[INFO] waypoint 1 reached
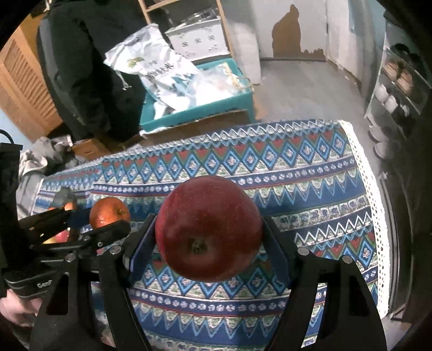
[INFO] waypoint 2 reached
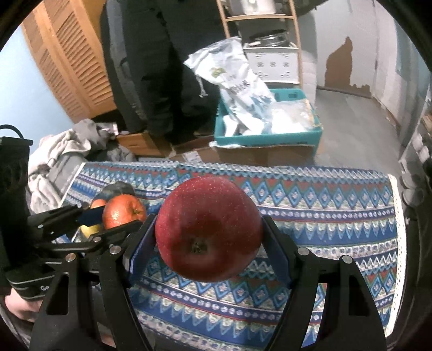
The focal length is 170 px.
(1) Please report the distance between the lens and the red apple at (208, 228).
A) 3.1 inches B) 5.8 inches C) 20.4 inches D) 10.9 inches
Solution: A)
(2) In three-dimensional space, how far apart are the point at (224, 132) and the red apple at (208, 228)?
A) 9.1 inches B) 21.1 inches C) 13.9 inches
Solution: B)
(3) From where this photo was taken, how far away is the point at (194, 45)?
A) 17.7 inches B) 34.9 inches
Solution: A)
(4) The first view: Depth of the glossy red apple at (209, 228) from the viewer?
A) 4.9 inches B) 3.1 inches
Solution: B)
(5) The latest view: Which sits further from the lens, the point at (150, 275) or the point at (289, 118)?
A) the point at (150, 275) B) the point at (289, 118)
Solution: B)
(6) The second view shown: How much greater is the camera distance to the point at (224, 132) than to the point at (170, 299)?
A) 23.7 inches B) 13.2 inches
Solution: B)
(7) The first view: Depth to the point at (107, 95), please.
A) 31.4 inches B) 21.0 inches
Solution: B)
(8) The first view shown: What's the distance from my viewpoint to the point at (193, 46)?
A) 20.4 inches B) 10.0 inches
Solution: A)
